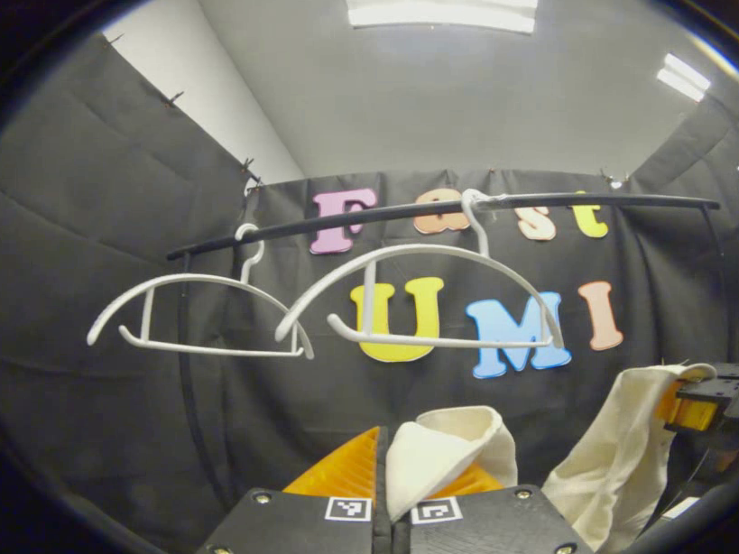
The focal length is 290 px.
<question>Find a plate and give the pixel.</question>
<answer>no plate visible</answer>
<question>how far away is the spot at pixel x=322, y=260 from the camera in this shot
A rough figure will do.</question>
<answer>about 44 inches</answer>
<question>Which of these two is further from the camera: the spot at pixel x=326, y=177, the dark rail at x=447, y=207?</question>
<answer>the spot at pixel x=326, y=177</answer>
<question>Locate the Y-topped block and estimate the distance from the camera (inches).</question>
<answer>no Y-topped block in this image</answer>
